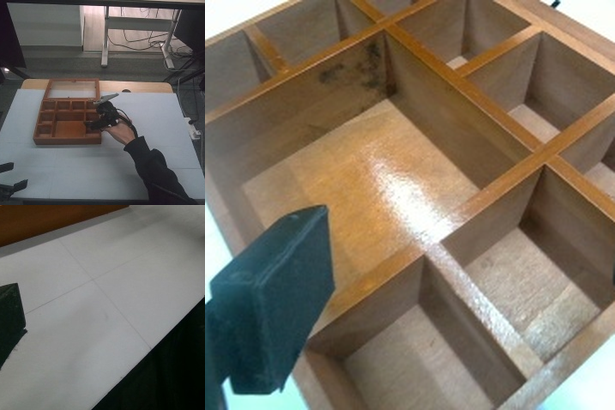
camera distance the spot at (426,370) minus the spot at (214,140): -40 mm
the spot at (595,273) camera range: 166 mm
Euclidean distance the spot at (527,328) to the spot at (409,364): 56 mm
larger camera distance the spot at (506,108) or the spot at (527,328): The spot at (506,108)
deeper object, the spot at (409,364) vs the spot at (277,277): The spot at (409,364)
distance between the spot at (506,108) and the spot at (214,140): 167 mm
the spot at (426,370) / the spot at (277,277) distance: 115 mm
